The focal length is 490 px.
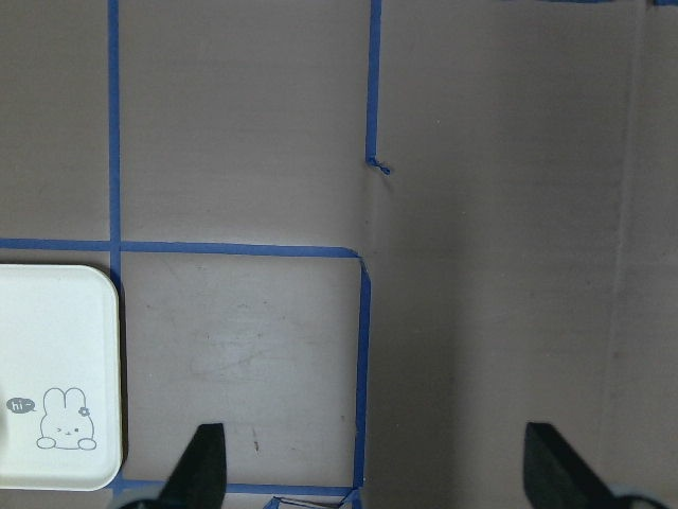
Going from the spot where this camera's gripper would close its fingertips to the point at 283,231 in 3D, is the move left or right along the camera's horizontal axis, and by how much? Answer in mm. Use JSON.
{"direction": "left", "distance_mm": 68}

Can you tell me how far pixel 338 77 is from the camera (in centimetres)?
45.2

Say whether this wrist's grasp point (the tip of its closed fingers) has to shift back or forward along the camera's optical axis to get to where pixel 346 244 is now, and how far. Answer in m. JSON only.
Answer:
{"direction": "forward", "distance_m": 0.306}

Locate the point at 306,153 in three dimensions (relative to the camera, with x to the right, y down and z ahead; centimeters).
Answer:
(-3.3, -9.6, 45.9)

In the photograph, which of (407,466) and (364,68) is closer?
(364,68)

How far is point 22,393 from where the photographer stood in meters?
0.479

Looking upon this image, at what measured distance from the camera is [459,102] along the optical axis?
1.489ft

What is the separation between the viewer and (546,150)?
1.500ft

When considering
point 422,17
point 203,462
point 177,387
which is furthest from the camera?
point 177,387

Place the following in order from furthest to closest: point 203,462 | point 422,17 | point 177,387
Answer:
point 177,387, point 422,17, point 203,462

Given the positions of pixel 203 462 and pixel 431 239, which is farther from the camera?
pixel 431 239

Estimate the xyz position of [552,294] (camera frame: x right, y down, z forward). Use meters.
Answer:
(0.201, 0.036, 0.469)

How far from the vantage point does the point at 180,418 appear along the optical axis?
48.2cm

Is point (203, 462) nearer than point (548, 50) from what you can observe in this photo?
Yes

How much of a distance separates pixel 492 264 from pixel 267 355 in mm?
233

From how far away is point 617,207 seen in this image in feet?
1.515

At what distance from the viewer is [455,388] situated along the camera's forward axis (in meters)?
0.478

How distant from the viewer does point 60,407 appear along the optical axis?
0.479 metres

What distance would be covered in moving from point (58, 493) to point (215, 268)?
27.9cm

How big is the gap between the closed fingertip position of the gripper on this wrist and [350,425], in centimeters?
34.0

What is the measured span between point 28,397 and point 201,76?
13.87 inches

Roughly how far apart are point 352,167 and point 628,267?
0.280m

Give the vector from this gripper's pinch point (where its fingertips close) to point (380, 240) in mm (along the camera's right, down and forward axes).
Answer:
(25, -73, 305)

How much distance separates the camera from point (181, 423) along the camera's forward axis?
0.483m

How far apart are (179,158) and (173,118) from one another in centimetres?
3.7

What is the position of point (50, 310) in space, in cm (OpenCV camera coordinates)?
(-28.0, 5.1, 47.1)

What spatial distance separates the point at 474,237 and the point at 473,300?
0.061 m
